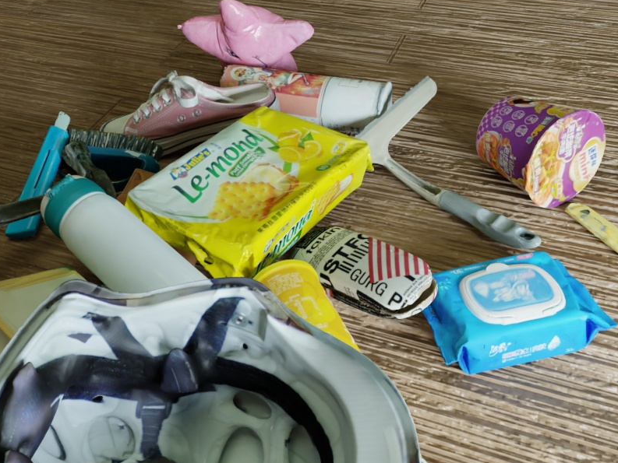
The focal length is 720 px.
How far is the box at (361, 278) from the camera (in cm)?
66.6
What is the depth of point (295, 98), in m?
0.89
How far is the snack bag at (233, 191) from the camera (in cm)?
73.9
